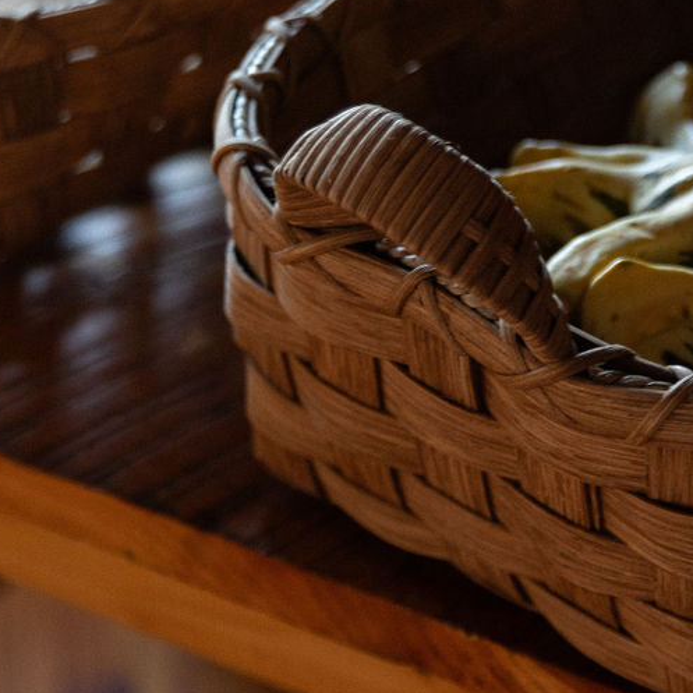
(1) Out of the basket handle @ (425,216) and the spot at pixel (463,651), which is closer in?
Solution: basket handle @ (425,216)
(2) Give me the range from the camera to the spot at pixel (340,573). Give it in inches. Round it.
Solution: 32
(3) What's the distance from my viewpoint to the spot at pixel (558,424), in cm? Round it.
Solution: 71
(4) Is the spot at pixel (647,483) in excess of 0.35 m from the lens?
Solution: Yep.
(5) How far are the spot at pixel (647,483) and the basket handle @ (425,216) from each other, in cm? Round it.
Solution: 8
